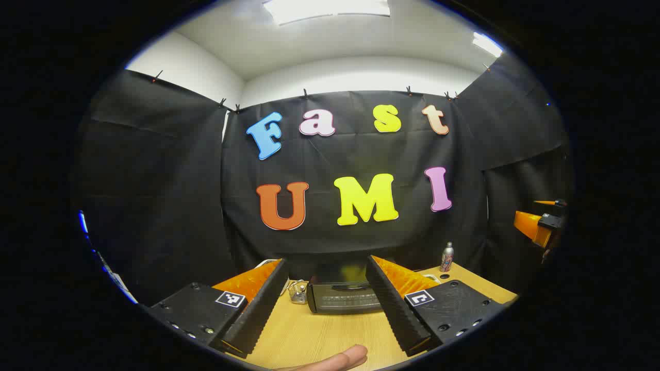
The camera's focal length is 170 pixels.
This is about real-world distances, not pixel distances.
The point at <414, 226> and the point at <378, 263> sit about 30.1 in from each other.
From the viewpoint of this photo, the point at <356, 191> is 33.2 in away.
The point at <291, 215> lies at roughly 33.3 in from the camera.
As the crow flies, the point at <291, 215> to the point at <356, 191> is 14.5 in.
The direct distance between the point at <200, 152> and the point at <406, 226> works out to 48.6 in.
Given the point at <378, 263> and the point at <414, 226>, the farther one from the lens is the point at <414, 226>.
